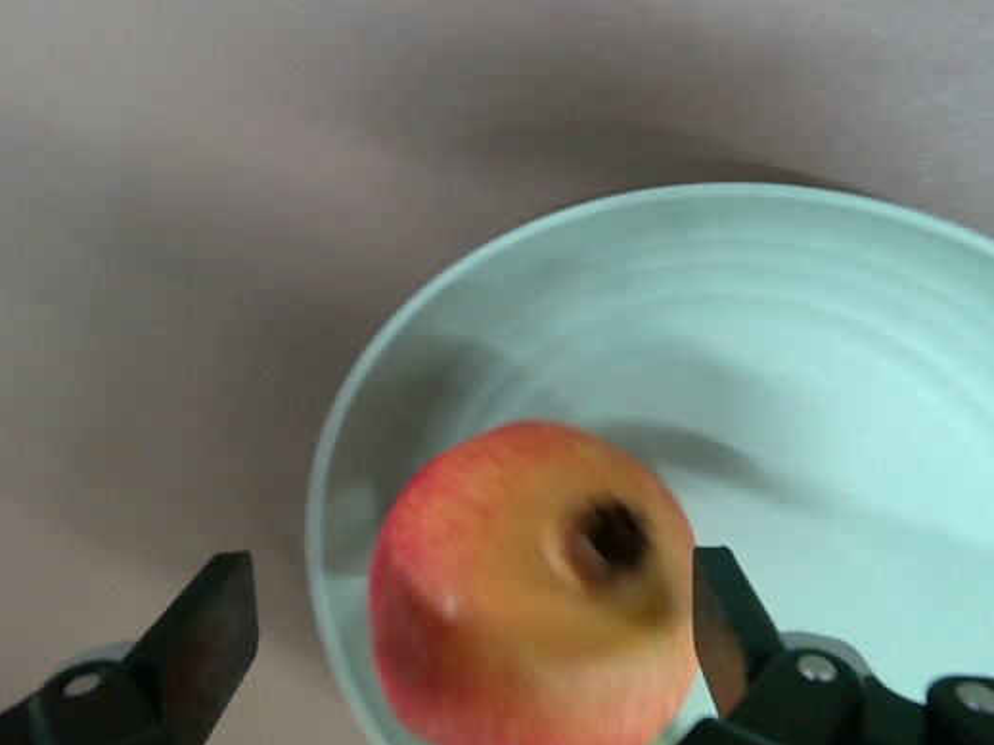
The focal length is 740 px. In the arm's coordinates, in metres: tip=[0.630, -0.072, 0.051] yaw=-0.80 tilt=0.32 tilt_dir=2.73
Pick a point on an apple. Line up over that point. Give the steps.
Apple: pixel (535, 588)
Spot straight below the gripper: (474, 561)
Error right in the picture ≈ 0.016 m
Error up in the picture ≈ 0.002 m
Picture right, in the arm's axes = (cos(yaw), sin(yaw)) = (cos(-0.80), sin(-0.80)) = (0.697, -0.717)
Picture up, in the arm's axes = (-sin(yaw), cos(yaw)) = (0.717, 0.697)
Move = error right × picture right + error up × picture up = 0.016 × (0.697, -0.717) + 0.002 × (0.717, 0.697) = (0.013, -0.010) m
New position = tip + move = (0.630, -0.072) + (0.013, -0.010) = (0.643, -0.082) m
Distance to move = √(0.013² + (-0.010)²) = 0.016 m
Already lined up (within 0.02 m)? 0.016 < 0.02, so yes
